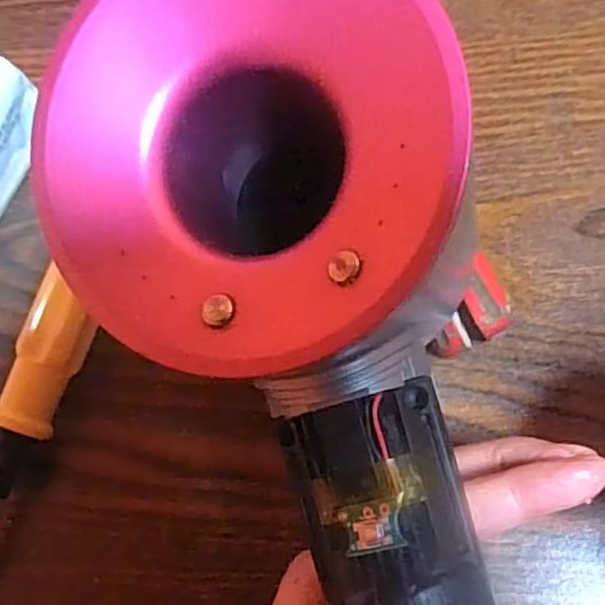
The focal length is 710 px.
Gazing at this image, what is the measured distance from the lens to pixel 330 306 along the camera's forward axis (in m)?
0.122

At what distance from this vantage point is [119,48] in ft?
0.442

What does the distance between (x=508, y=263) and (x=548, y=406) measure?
1.88 inches

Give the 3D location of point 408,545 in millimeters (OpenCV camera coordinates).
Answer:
(21, 49, 136)

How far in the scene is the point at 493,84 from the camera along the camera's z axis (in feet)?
0.827

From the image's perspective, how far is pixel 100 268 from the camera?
0.133 m

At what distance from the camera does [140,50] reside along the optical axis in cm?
13.5

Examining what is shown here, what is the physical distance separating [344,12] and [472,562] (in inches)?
4.19

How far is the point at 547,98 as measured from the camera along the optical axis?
0.248 meters

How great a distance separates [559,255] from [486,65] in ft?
0.229

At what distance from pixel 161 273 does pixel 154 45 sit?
0.039 m

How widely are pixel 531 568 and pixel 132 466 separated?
0.133m

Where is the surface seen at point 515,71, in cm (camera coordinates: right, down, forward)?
(7.1, -7.4, 25.2)

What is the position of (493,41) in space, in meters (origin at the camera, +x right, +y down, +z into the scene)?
(0.065, -0.085, 0.256)

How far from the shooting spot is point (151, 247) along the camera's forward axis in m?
0.136

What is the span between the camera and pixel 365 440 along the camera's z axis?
0.463 ft

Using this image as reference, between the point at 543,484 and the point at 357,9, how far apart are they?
0.107m

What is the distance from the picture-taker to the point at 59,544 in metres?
0.236
